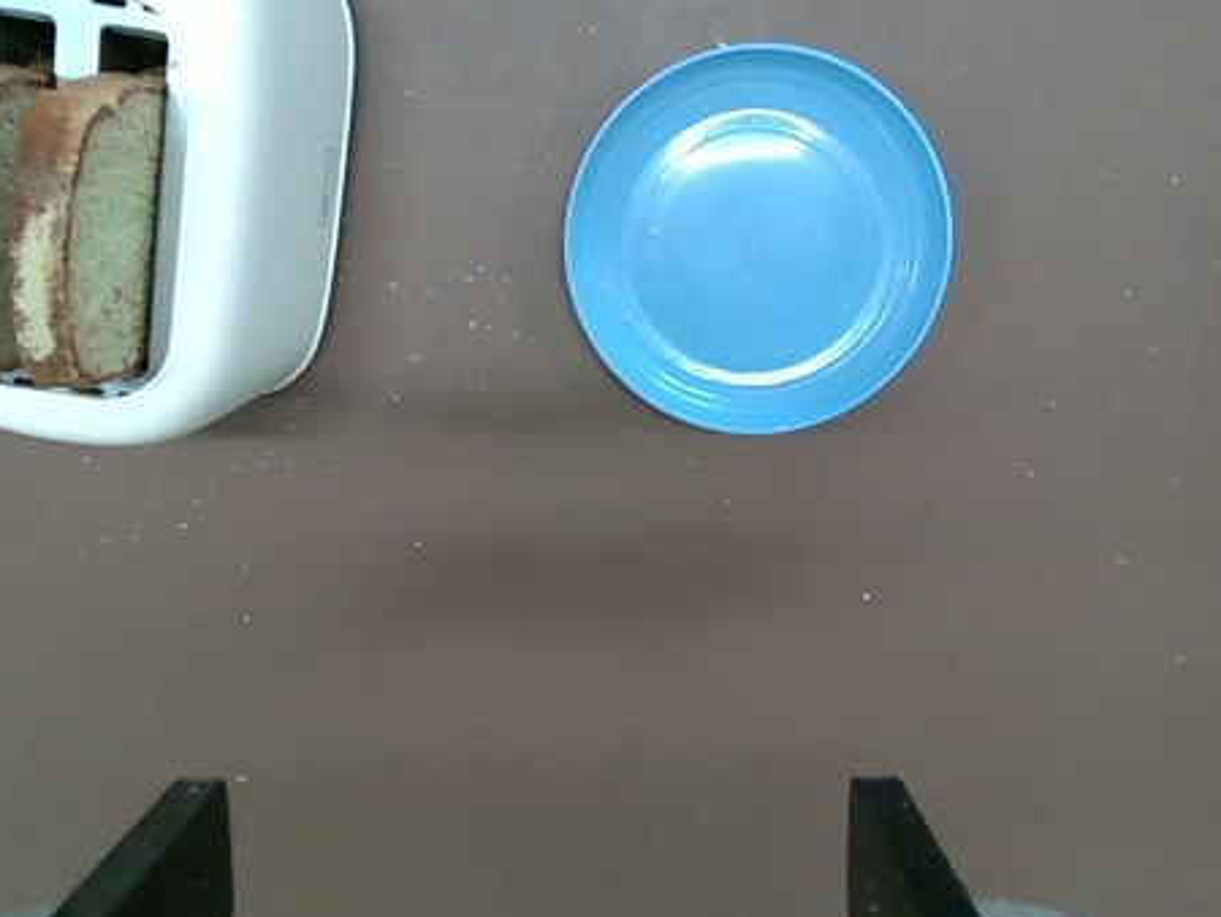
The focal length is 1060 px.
Query: Please work out how wide the blue plate is.
Result: 8 in
